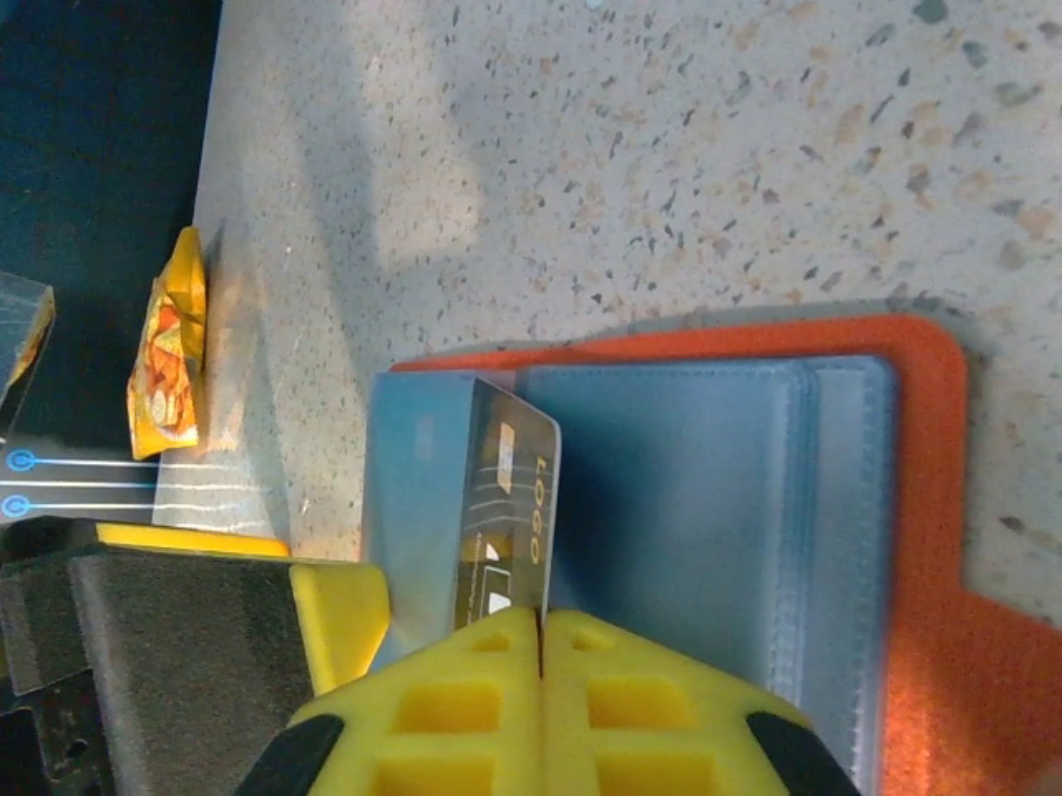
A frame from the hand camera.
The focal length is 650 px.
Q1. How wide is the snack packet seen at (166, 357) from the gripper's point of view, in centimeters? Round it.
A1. 4 cm

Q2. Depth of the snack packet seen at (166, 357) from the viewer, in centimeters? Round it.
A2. 38 cm

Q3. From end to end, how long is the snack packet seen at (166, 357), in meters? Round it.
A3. 0.12 m

